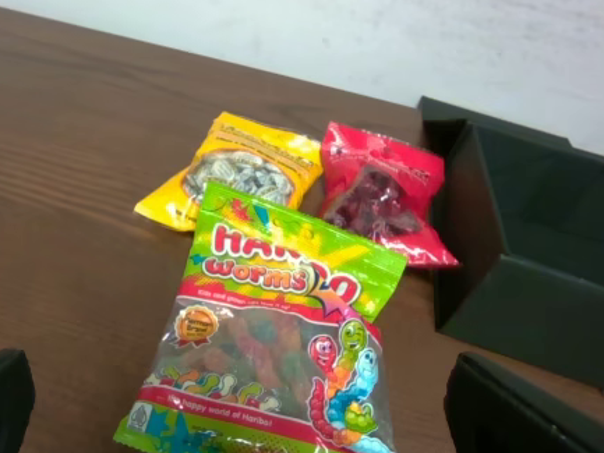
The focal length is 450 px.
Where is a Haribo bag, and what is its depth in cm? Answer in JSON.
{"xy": [265, 390], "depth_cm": 23.4}
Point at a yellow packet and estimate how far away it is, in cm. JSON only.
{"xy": [255, 158], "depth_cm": 37.3}
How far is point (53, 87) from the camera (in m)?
0.471
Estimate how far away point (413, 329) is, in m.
0.309
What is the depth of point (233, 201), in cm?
30.9
